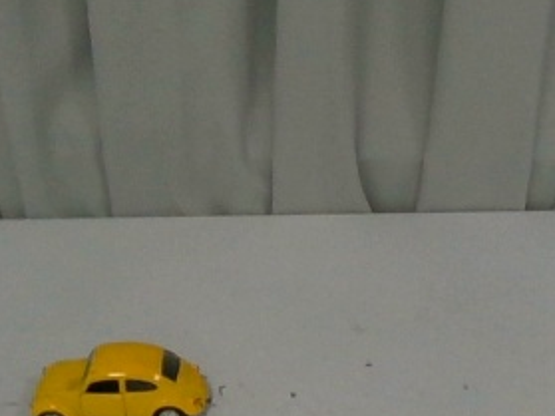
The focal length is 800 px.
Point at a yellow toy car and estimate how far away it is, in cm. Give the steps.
Position in the image: (132, 383)
Edges: (35, 388), (208, 382)
Span in the image = √((208 - 35)² + (388 - 382)²) = 173 px
Real span ≈ 10.0 cm
Distance = focal length × real span / span in the image = 800 × 10.0 / 173 = 46.2 cm
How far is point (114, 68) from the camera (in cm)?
58.4
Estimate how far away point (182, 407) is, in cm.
45.3
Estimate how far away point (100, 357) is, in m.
0.454
